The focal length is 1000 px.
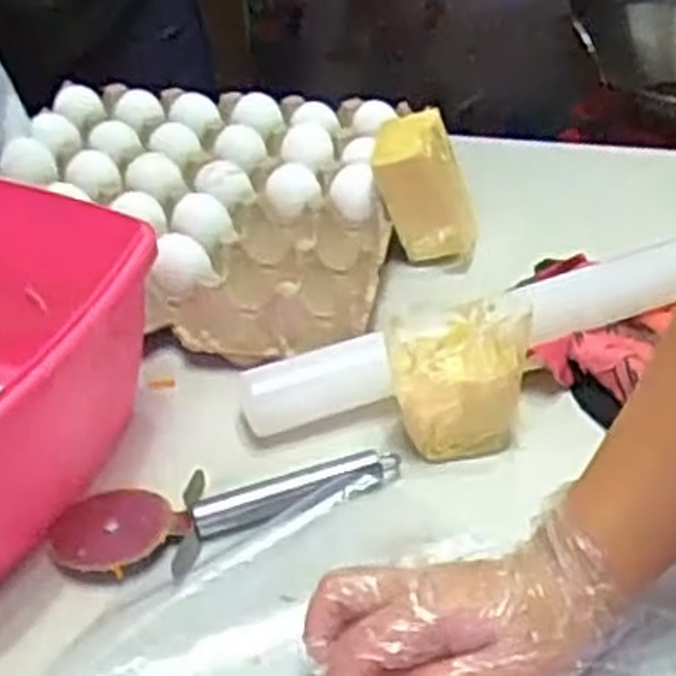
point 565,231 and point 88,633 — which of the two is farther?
point 565,231

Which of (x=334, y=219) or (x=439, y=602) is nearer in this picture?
(x=439, y=602)

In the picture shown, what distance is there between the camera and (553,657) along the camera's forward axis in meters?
0.399

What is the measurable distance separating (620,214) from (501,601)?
46.3cm

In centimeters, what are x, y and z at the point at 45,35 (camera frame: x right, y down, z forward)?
(-30.9, -31.9, 110.7)

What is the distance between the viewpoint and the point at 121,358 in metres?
0.569

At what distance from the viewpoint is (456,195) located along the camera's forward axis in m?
0.701

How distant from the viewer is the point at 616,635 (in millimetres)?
418

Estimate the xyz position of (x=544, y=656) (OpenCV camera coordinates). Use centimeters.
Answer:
(8.5, 13.1, 39.7)

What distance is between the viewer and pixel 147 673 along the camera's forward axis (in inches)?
17.66

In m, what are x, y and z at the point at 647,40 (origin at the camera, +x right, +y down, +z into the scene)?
(0.424, -0.404, 1.381)

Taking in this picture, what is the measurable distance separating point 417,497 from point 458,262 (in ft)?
0.753

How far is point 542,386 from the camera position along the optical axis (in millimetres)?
590

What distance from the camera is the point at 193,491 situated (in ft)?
1.745

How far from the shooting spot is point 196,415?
598 mm

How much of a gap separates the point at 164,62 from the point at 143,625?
32.03 inches

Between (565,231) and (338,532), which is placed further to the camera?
(565,231)

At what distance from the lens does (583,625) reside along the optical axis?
41.2cm

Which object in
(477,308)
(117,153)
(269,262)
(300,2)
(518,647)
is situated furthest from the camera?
(300,2)

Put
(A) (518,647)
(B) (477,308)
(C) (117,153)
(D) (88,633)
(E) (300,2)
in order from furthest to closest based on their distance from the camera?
(E) (300,2) → (C) (117,153) → (B) (477,308) → (D) (88,633) → (A) (518,647)

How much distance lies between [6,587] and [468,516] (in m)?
0.240

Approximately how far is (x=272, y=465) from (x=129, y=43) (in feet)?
2.284

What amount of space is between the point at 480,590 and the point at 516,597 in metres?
0.015
